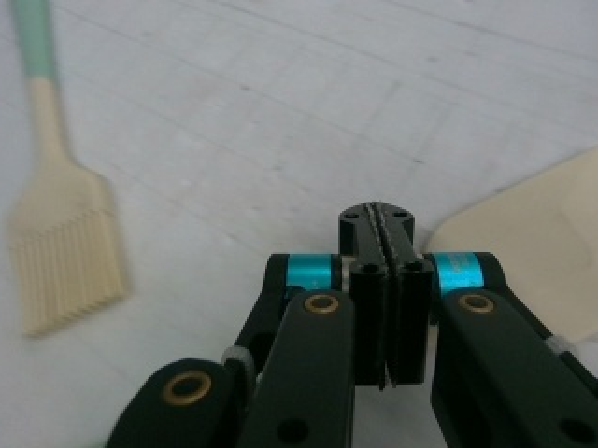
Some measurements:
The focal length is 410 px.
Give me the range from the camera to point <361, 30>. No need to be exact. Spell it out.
fourteen centimetres
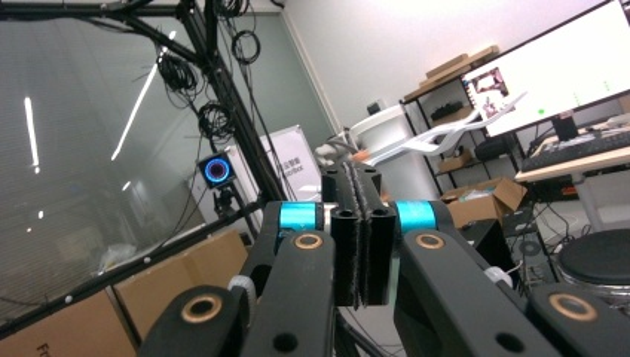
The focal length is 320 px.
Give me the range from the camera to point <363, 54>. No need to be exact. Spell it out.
three hundred twenty-eight centimetres
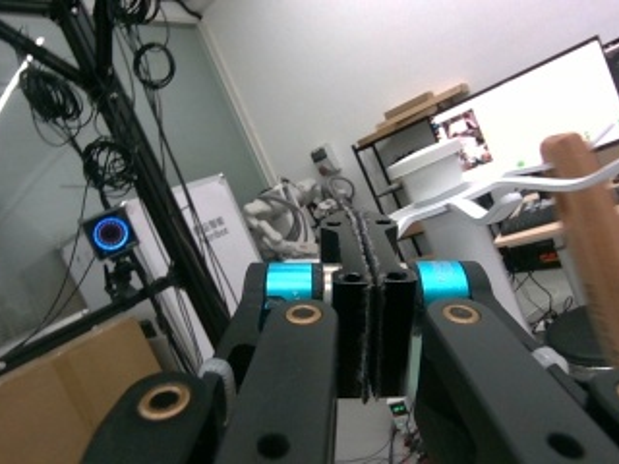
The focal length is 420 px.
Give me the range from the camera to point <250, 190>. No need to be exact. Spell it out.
three hundred fifty-two centimetres
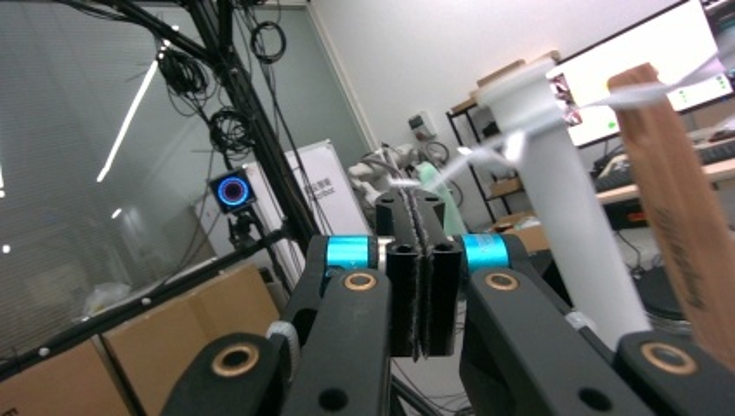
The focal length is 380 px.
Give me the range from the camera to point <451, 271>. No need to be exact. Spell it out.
eight centimetres
